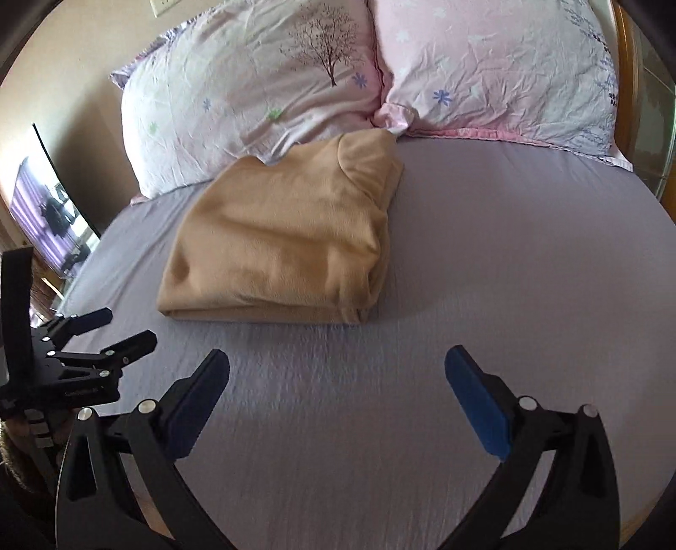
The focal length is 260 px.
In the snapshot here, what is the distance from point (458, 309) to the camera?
154 millimetres

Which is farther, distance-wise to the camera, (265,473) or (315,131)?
(315,131)

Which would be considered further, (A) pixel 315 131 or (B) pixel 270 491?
(A) pixel 315 131

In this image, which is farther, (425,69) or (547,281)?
(425,69)

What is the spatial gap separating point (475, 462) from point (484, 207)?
0.707 ft

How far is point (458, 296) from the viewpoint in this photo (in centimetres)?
16.1

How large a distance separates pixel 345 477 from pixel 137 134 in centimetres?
60.9

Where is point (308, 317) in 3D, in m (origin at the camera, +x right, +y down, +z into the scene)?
(-0.017, 0.029, 0.174)

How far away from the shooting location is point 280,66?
28.1 centimetres

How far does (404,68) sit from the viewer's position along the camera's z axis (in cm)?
27.8

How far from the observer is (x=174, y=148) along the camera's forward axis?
367mm

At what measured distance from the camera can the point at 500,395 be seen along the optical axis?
62mm

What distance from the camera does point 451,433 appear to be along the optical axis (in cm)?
10.6

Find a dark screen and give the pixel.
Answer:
(47, 212)

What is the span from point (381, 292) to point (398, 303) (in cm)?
1.5

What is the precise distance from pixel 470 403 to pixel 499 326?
8.7cm

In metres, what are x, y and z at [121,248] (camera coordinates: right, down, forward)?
(-0.389, -0.048, 0.354)

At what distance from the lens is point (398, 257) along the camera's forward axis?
0.645 feet
